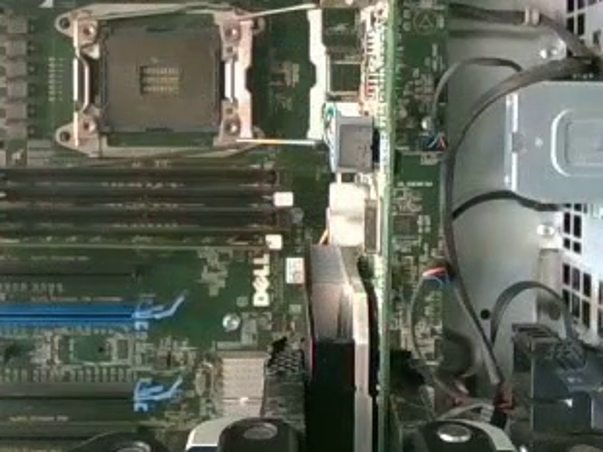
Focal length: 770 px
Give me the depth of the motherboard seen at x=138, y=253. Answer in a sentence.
The depth is 384 mm.

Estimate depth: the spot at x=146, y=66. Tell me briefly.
Close to 372 mm.

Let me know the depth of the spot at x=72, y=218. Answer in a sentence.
It's about 380 mm away.

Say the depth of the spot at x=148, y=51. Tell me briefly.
Looks like 371 mm.

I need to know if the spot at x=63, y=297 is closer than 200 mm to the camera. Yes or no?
no

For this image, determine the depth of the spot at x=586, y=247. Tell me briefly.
Close to 367 mm.

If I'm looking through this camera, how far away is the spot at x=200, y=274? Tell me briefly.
Close to 389 mm.

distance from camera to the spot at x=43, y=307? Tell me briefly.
About 386 mm.

